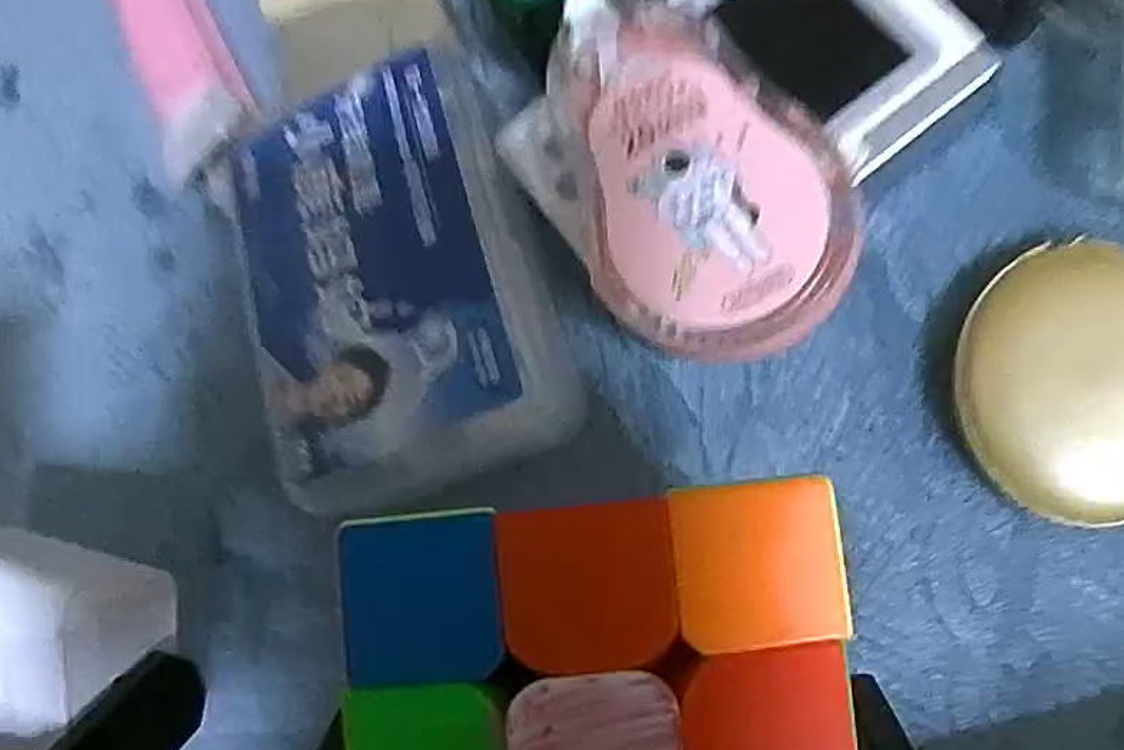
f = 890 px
Question: Sweeping your eyes right to left across the picture, which one do you see second, the charger or the colourful puzzle cube at (592,601)?
Answer: the charger

Question: For someone behind the camera facing the same way, is the charger on their left-hand side?
Answer: yes

Question: Would the blue-labelled floss box at (392,286) have to move rightward in the picture to reach its centre?
Answer: yes

Question: Suppose a drawer is sized exactly for the colourful puzzle cube at (592,601). Could the gold round case at (1087,379) go in it?
Answer: no

Question: If the colourful puzzle cube at (592,601) were set centered on the gold round case at (1087,379), would some of the gold round case at (1087,379) still show around it when seen from above?
Answer: yes

